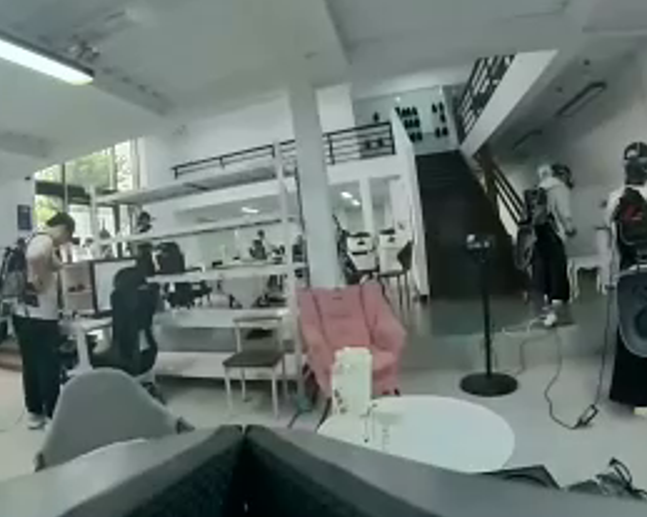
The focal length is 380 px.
**distance from camera to the spot at 473,28?
(A) 18.8 ft (B) 9.4 ft**
B

**Figure out whether the spot at 323,173 or the spot at 136,303 is nearer the camera.
(A) the spot at 323,173 (B) the spot at 136,303**
B

**Estimate the distance from the camera to the spot at 91,348.
(A) 8.9 ft (B) 5.1 ft (C) 15.5 ft**
A

**Is the spot at 16,363 nearer to the camera than the spot at 368,403, or the other way round?
(A) the spot at 16,363 (B) the spot at 368,403**
B

**Under 3.7 ft from the camera, the spot at 281,3?
(A) Yes (B) No**
B

